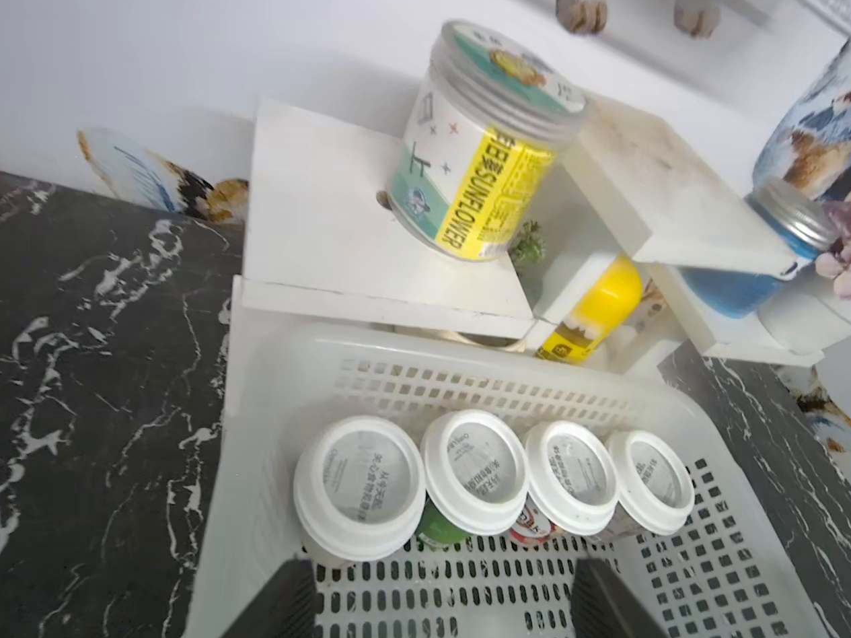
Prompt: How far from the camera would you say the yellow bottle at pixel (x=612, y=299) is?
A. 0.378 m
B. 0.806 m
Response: A

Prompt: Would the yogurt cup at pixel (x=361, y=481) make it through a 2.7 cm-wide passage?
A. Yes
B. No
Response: B

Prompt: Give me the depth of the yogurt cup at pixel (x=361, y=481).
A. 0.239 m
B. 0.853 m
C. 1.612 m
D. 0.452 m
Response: A

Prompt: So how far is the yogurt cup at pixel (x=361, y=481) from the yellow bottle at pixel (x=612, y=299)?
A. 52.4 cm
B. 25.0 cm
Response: B

